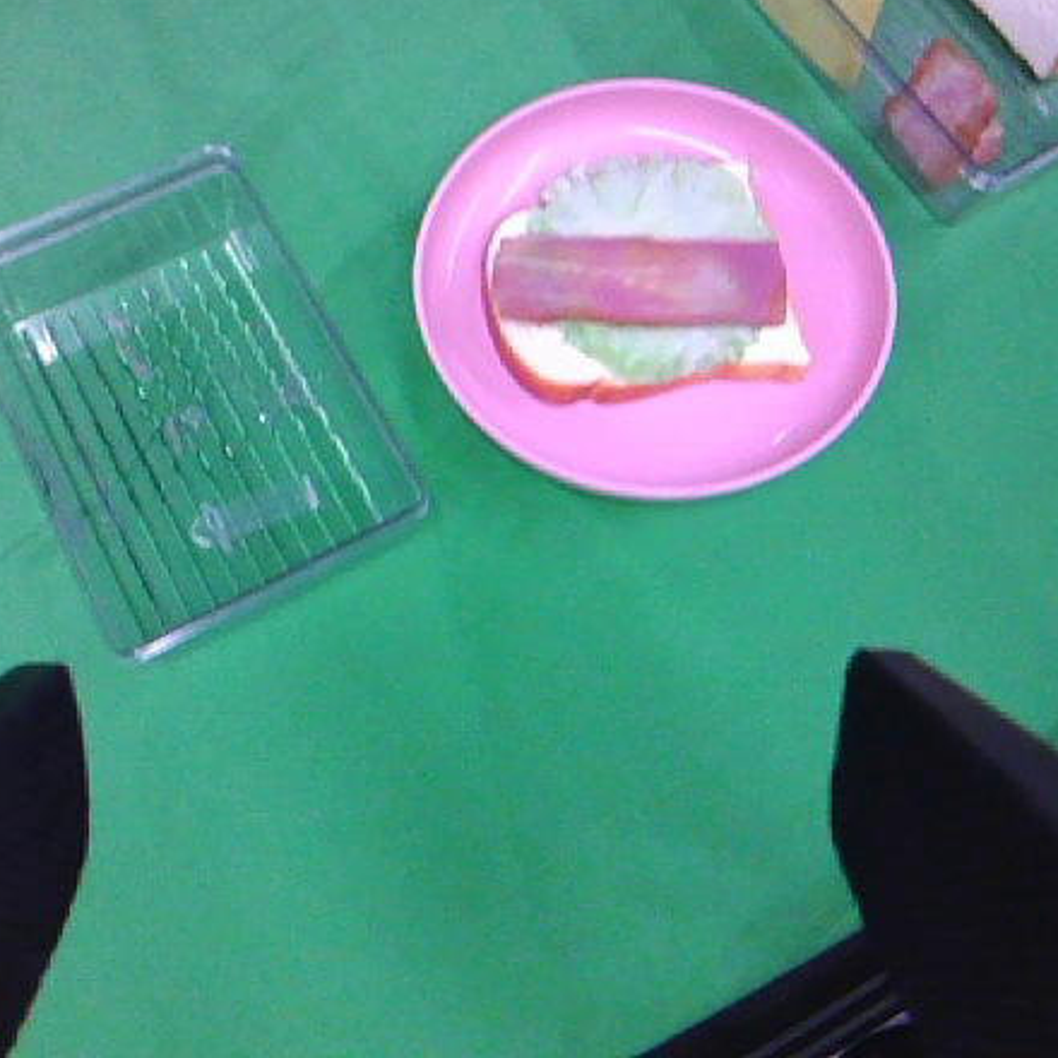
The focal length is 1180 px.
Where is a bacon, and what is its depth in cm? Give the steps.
Position in the image: (544, 277)
Edges: (491, 276), (785, 283)
Span in the image = sqrt((785 - 491)**2 + (283 - 276)**2) = 294 px
Real span ~ 12.7 cm
Depth = focal length * real span / span in the image = 1180 * 12.7 / 294 = 51.0 cm
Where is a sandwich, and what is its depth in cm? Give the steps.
Position in the image: (636, 287)
Edges: (487, 296), (780, 258)
Span in the image = sqrt((780 - 487)**2 + (296 - 258)**2) = 295 px
Real span ~ 12.9 cm
Depth = focal length * real span / span in the image = 1180 * 12.9 / 295 = 51.6 cm
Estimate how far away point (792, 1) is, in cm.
58.5
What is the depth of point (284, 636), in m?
0.490
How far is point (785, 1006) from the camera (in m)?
0.443
